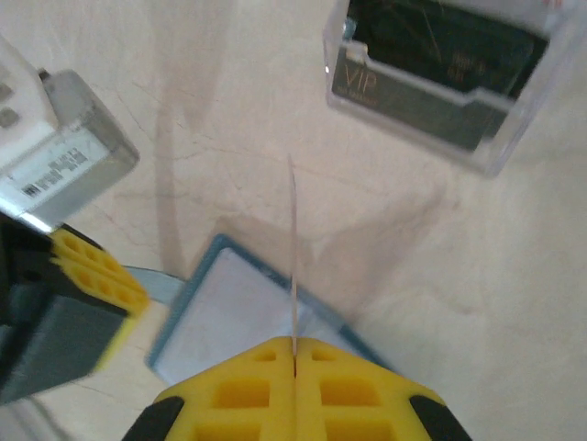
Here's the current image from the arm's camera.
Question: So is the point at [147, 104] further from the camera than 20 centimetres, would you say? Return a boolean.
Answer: true

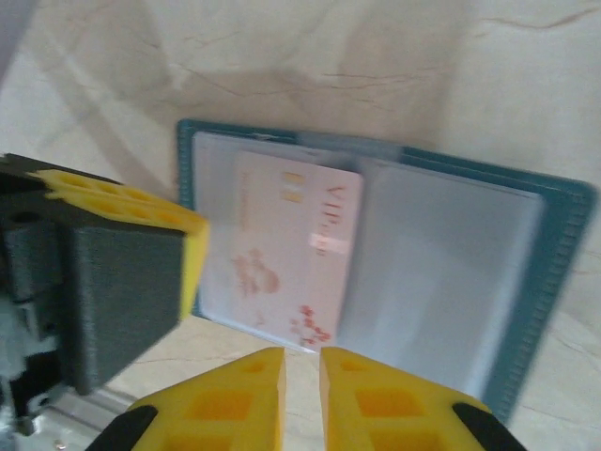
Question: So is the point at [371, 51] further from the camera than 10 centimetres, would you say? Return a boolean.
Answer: true

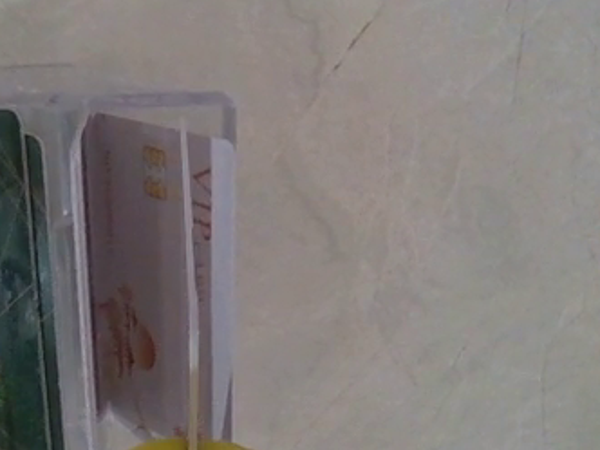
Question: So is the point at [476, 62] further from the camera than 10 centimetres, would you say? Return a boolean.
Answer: true

